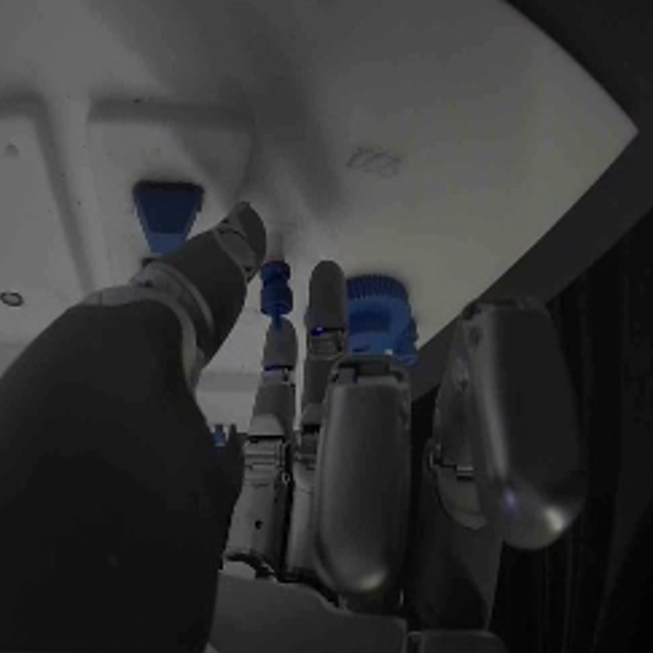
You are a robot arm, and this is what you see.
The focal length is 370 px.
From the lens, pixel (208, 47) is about 8.9 centimetres away.
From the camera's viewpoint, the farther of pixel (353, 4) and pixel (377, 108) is pixel (377, 108).
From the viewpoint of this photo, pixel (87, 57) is 7.8 centimetres away.
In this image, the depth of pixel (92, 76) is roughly 8.3 centimetres.
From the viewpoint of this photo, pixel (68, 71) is 7.9 centimetres away.
